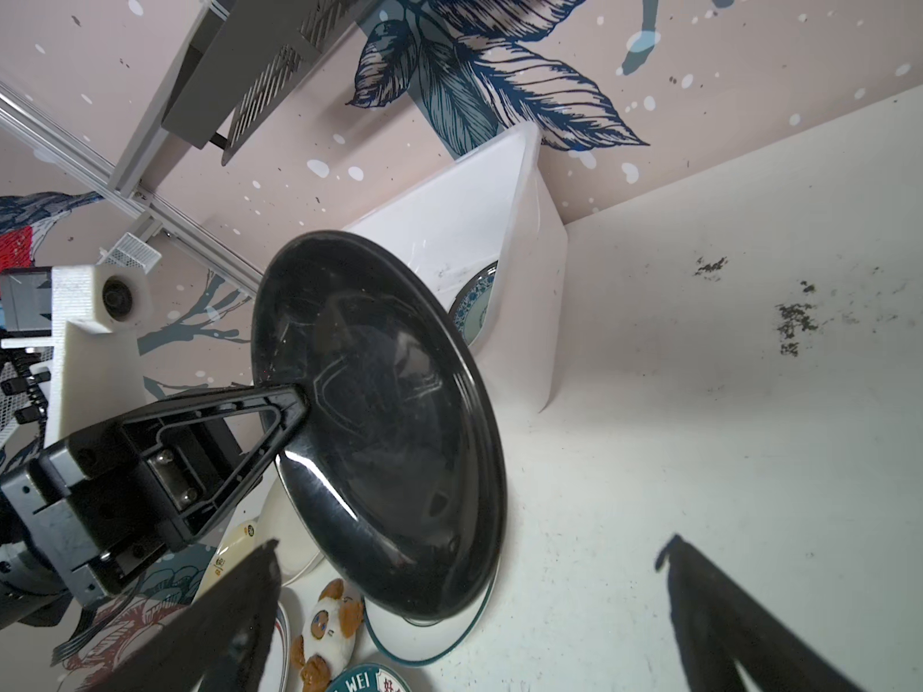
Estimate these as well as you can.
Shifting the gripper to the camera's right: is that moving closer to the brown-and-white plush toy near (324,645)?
no
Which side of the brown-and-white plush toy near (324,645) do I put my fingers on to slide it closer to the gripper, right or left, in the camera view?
left
